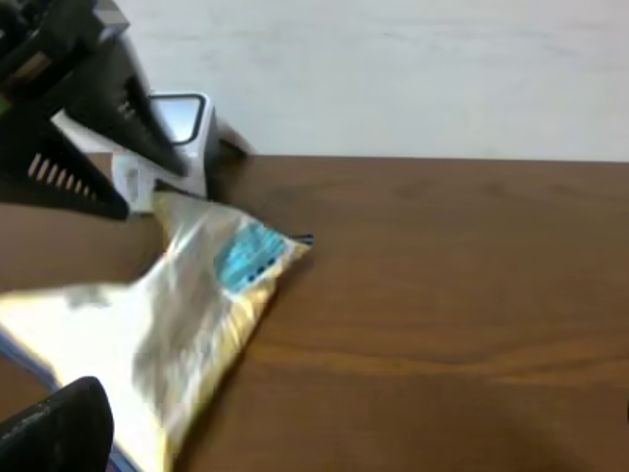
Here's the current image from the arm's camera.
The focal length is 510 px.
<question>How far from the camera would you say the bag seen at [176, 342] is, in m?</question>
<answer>Estimated at 0.328 m.</answer>
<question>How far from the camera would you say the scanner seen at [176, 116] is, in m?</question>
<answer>Estimated at 0.528 m.</answer>
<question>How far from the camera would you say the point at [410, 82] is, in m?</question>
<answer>Estimated at 0.555 m.</answer>
